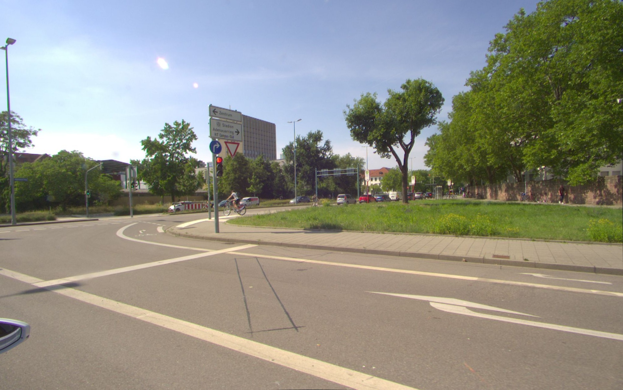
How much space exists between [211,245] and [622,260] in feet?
36.3

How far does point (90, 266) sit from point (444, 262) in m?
8.50

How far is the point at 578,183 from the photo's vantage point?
2667 cm

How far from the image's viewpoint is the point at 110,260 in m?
8.39

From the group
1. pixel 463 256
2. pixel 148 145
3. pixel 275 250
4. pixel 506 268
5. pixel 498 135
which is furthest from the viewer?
pixel 148 145

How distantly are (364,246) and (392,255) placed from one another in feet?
3.61

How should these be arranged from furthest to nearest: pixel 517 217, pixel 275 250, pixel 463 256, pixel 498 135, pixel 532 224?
pixel 498 135 > pixel 517 217 > pixel 532 224 > pixel 275 250 > pixel 463 256

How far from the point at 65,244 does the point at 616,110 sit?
32778 millimetres

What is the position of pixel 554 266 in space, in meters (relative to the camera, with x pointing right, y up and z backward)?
(5.18, -1.33, -6.81)

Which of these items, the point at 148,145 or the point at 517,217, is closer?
the point at 517,217

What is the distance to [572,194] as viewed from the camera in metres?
30.5

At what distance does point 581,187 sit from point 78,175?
55.7m

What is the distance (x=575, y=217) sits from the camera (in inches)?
603

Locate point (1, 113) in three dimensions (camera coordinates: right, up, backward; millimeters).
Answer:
(-51478, 13910, -52777)

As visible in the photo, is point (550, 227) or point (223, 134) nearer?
point (550, 227)

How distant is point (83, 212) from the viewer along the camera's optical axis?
140 feet

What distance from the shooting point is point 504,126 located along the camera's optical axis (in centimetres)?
3648

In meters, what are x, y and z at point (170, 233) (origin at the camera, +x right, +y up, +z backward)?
(-6.83, -1.49, -15.34)

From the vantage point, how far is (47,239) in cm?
1308

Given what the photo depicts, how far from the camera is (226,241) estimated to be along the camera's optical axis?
39.0 ft

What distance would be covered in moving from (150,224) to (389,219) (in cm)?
1384

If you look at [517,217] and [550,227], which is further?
[517,217]

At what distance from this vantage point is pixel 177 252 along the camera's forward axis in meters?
9.60
